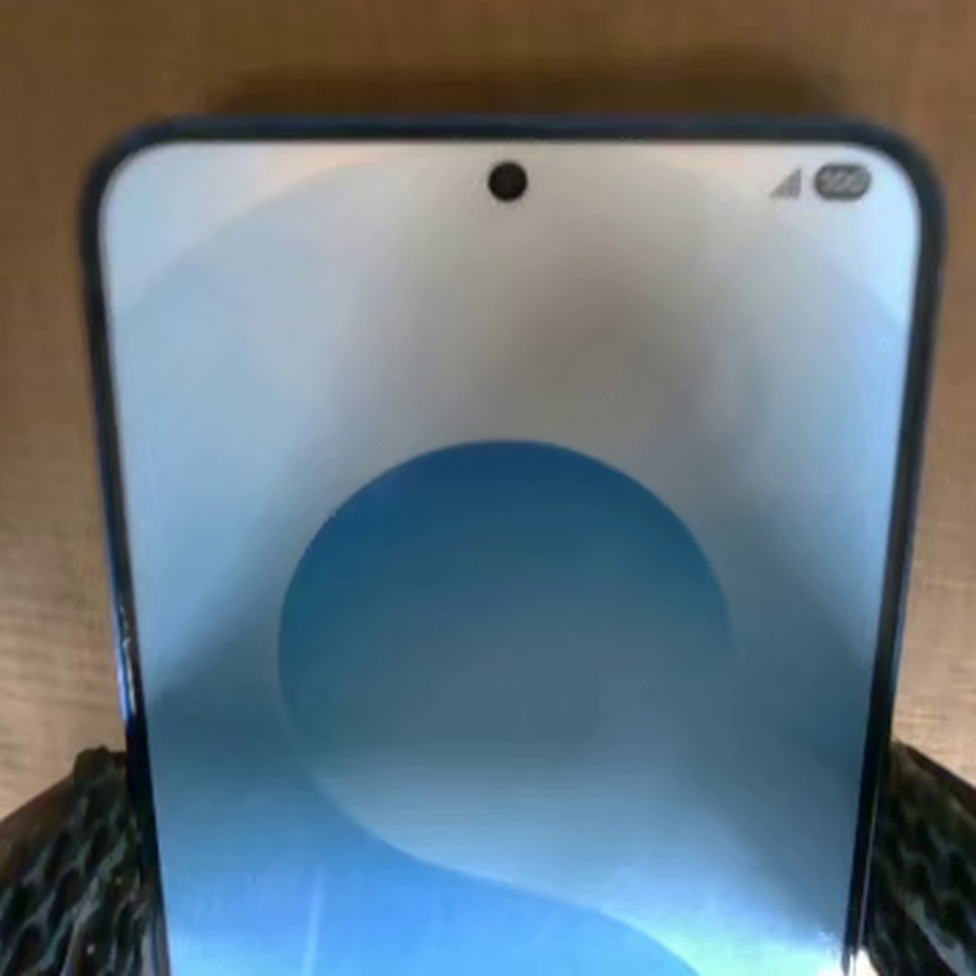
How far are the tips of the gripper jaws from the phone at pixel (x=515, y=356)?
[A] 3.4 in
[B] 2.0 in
B
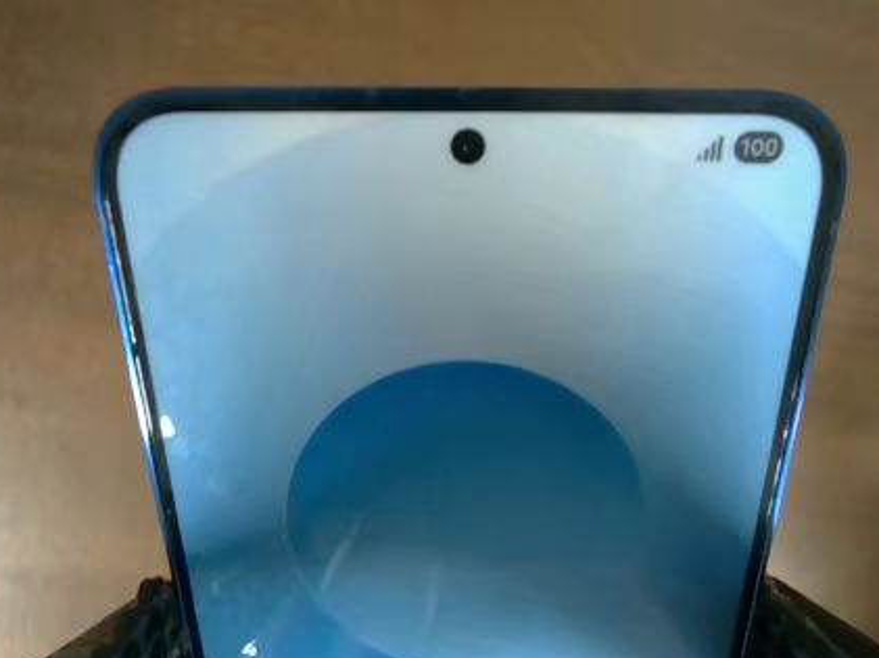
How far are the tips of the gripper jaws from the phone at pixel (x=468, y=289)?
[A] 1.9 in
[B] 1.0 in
A
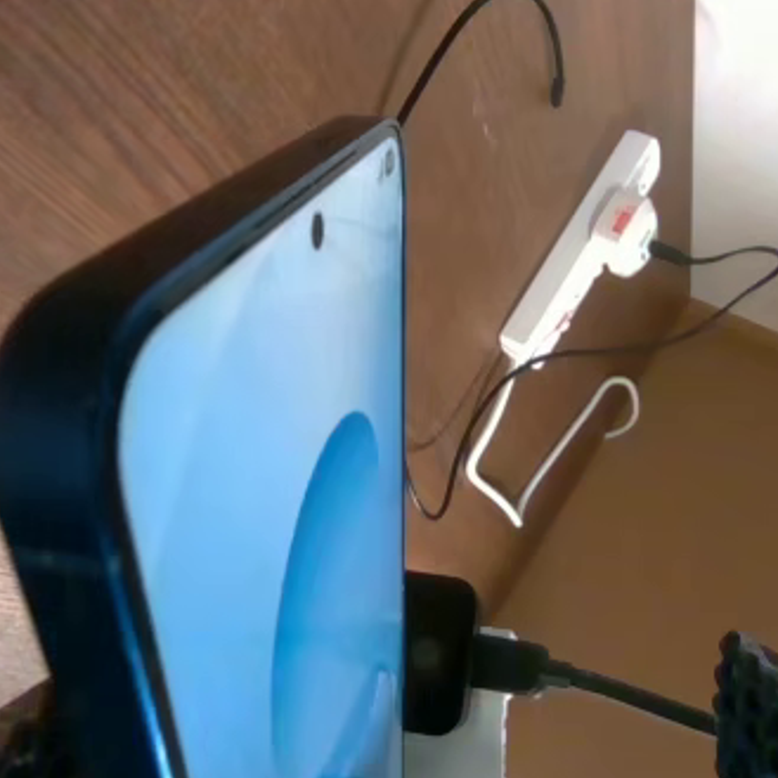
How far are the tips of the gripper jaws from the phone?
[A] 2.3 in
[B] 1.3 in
A
